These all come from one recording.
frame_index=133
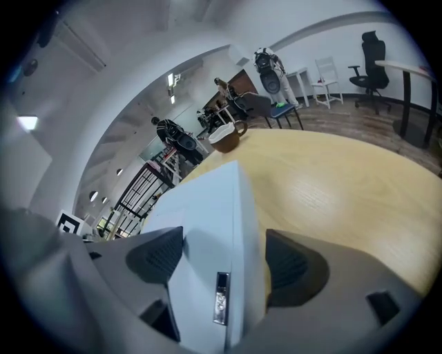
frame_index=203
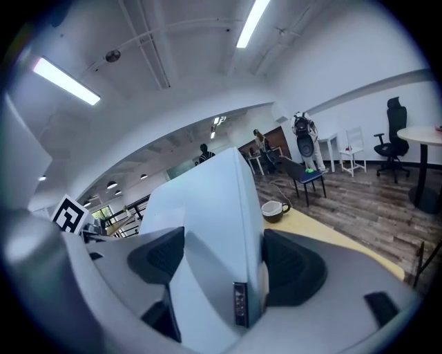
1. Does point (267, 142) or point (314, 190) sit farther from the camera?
Point (267, 142).
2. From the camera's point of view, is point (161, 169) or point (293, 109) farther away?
Point (161, 169).
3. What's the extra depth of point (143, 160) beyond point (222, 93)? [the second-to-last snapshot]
Approximately 3008 mm.
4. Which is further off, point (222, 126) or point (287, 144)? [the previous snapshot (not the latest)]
Point (222, 126).
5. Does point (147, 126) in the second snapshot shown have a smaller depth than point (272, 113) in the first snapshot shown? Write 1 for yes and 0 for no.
0
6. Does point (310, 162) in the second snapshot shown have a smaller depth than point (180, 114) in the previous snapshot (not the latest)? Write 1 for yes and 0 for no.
1
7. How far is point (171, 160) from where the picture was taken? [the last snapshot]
Approximately 5947 mm.
